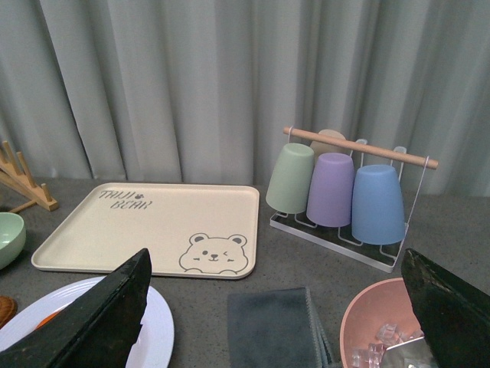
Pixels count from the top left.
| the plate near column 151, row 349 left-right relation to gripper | Left. |
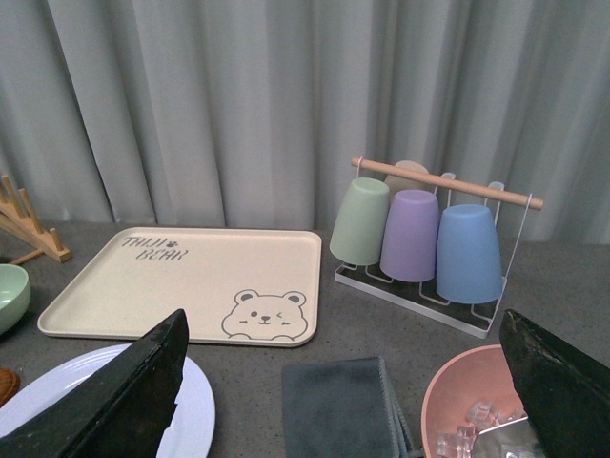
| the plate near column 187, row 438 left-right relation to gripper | Left. |
